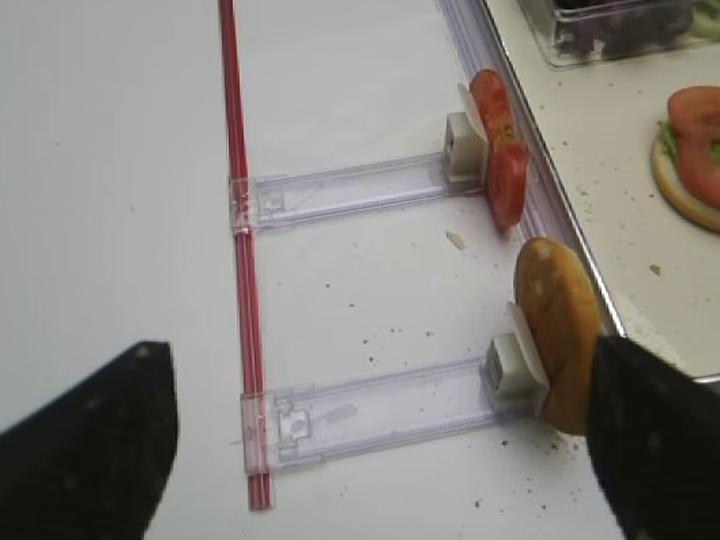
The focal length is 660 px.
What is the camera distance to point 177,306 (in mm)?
375

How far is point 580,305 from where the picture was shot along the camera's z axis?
0.26 m

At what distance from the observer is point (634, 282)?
359 mm

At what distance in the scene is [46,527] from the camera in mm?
81

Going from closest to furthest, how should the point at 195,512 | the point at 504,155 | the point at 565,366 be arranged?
the point at 565,366
the point at 195,512
the point at 504,155

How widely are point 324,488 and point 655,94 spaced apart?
0.32 metres

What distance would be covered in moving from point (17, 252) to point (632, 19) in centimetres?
40.8

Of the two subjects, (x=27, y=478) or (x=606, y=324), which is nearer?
(x=27, y=478)

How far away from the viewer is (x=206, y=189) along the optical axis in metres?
0.42

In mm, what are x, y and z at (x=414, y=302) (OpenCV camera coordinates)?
(30, 18, 366)

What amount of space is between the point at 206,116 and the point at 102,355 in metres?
0.17

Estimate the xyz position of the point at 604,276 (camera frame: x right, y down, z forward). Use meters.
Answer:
(0.134, 0.004, 0.364)

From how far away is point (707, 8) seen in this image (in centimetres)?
42.8

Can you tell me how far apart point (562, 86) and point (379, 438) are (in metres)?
0.26

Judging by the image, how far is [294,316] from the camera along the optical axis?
0.37 m

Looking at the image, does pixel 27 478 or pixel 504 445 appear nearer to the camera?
pixel 27 478

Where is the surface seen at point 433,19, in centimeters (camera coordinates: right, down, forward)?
(5.4, -18.5, 48.2)

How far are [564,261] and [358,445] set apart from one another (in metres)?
0.14

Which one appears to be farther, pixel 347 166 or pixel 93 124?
pixel 93 124

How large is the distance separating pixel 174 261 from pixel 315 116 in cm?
13.5

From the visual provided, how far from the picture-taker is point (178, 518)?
319 millimetres

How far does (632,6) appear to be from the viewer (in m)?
0.42

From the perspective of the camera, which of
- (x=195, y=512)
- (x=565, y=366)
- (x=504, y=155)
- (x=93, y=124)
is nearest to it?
(x=565, y=366)
